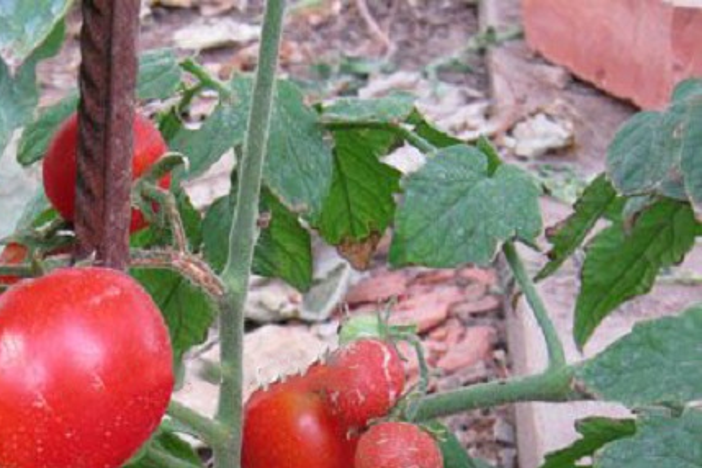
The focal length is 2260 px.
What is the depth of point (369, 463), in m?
0.662
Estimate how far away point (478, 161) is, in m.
0.739
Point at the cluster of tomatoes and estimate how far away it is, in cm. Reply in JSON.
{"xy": [10, 359], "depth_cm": 57.9}
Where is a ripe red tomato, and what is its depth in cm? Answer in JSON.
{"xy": [67, 377], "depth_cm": 57.9}
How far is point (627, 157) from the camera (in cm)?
72.5
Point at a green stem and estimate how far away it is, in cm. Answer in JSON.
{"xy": [535, 306], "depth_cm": 73.9}
